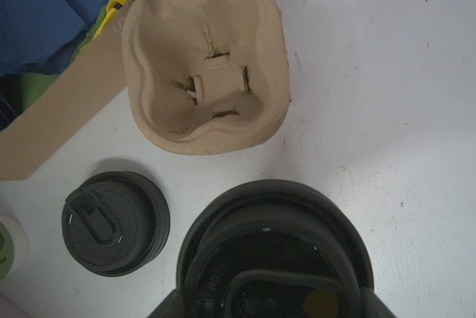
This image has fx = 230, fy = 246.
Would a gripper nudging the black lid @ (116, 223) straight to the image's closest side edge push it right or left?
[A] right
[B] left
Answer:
[B] left
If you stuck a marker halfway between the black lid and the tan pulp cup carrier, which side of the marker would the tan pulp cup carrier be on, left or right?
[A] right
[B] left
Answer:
[A] right
